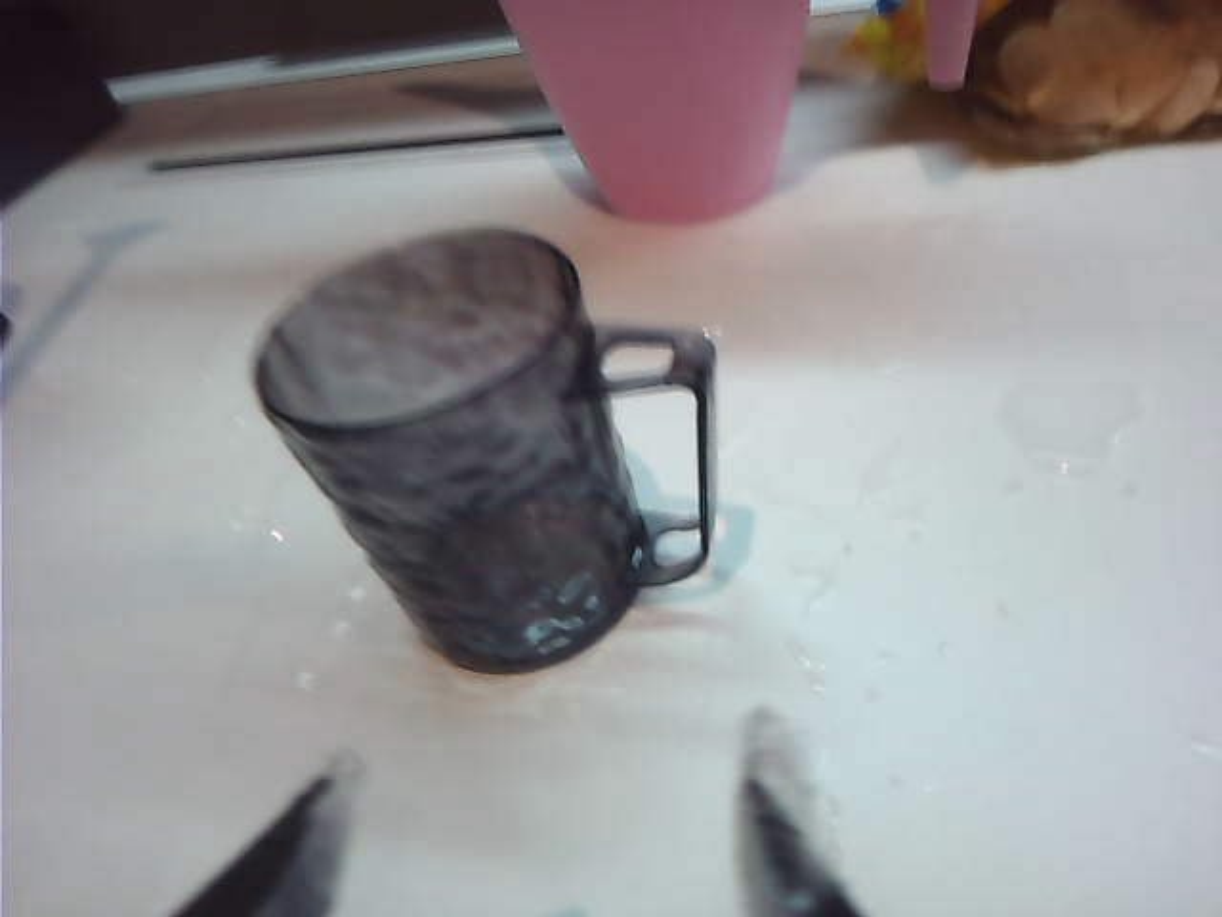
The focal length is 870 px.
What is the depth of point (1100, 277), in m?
0.313
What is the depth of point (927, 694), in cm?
21.4
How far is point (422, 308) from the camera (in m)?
0.217
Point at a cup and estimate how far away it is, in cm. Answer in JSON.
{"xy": [443, 491], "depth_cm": 18.6}
